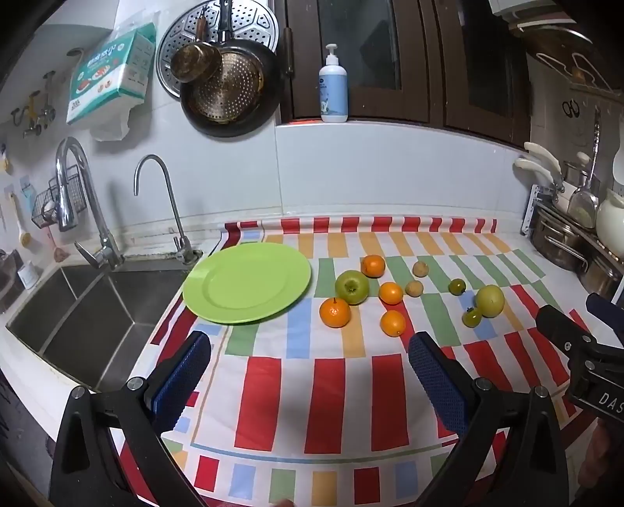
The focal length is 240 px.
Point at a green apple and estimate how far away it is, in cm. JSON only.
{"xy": [351, 284], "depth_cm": 32.8}
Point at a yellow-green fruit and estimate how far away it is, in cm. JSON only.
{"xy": [490, 298], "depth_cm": 27.5}
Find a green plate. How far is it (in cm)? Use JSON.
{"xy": [245, 282], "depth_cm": 39.7}
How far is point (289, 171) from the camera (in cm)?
49.4
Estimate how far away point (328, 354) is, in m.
0.274
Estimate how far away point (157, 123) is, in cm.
41.2
